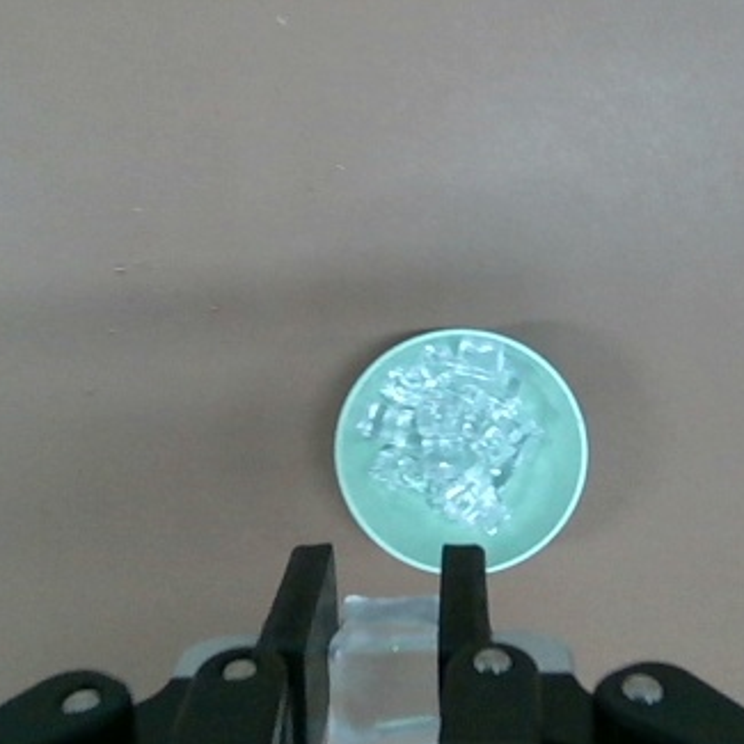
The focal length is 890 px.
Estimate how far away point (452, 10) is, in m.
0.507
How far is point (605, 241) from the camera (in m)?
0.514
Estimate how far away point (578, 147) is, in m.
0.510
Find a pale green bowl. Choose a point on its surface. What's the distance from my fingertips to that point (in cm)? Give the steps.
Where the fingertips would meet: pixel (386, 594), depth ≈ 16.4 cm
Pale green bowl: pixel (543, 495), depth ≈ 49.4 cm
Ahead = object depth - fingertip depth = 49.4 - 16.4 = 33.0 cm
Right of the fingertips ≈ 6.6 cm
Down from the fingertips ≈ 6.5 cm
Distance = sqrt(ahead^2 + right^2 + down^2) = sqrt(33.0^2 + 6.6^2 + 6.5^2) = 34.3 cm
